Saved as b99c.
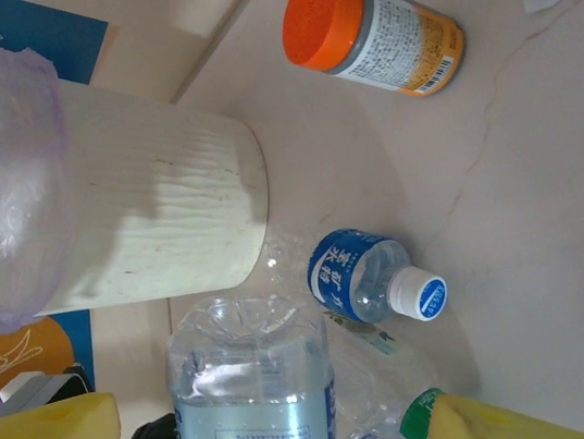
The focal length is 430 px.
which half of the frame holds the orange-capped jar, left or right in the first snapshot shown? right
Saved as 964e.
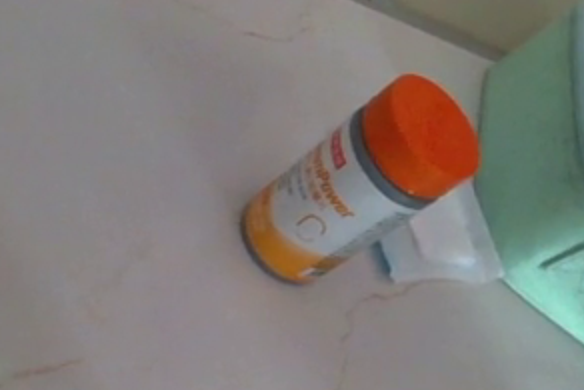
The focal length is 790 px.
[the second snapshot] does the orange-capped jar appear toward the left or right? right
